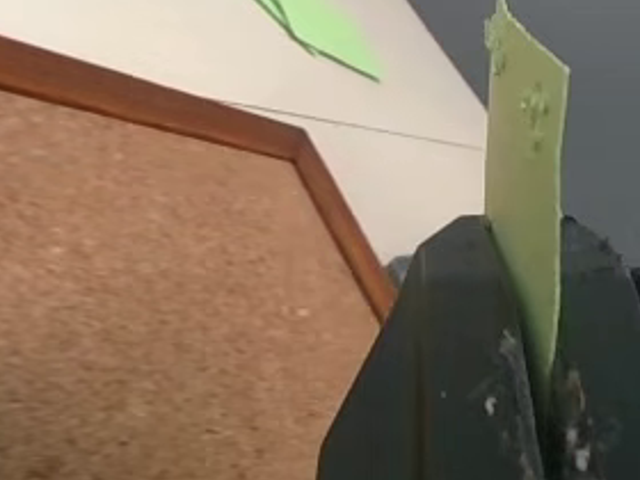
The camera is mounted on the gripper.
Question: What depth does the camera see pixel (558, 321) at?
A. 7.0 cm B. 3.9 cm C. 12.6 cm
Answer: A

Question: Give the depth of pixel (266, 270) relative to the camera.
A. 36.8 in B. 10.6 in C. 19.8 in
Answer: B

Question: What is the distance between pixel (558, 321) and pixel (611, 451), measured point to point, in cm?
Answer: 1.3 cm.

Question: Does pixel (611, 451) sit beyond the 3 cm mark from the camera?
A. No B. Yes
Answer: B

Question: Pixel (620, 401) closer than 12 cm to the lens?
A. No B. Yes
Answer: B

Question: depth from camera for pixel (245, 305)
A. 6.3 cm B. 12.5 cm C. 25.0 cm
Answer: C

